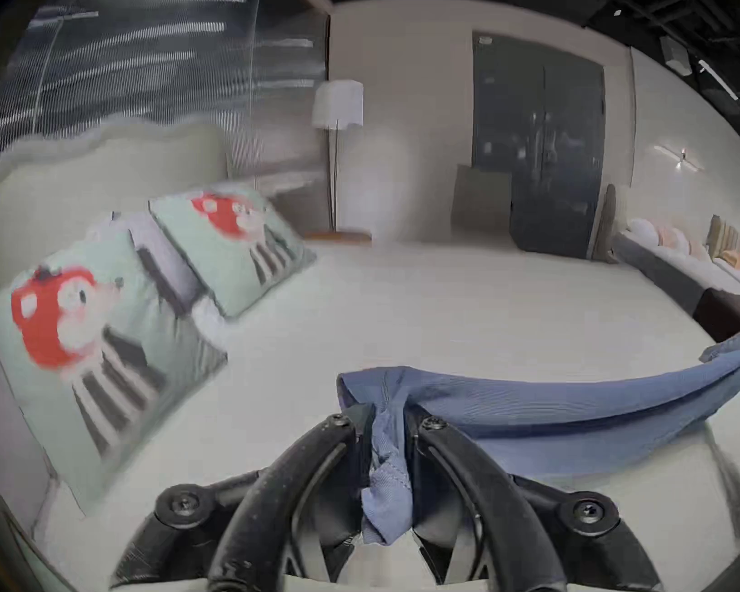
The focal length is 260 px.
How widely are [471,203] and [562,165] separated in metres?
1.463

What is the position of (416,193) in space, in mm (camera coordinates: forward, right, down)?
(2311, 427, -975)

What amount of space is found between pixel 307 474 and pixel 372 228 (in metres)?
2.584

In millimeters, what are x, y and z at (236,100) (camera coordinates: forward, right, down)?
(1025, -754, -1053)

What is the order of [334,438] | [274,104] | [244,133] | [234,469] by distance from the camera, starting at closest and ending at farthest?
[334,438], [234,469], [244,133], [274,104]

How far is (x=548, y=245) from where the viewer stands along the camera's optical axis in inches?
89.40

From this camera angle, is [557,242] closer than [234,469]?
No

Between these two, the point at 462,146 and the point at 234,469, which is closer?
the point at 234,469

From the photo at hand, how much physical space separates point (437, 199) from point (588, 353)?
2.184 meters

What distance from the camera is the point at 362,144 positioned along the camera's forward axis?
217.3cm

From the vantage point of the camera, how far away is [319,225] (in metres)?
2.252

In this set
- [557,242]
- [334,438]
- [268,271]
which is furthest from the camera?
[557,242]

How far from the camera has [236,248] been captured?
2.040 ft

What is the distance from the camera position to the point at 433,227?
2438mm

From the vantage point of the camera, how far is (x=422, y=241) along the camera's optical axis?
2.526 meters

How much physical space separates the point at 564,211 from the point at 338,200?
2.328 m

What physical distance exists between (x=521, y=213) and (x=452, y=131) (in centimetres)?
105.2

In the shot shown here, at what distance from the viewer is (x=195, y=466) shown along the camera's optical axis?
25.2 centimetres

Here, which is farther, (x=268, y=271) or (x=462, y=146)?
(x=462, y=146)

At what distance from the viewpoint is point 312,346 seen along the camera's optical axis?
48.3 cm

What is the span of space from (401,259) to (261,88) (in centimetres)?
145.7

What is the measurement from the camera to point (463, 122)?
1.918 meters

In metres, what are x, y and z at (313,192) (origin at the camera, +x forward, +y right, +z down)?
(2.117, -0.500, -0.899)
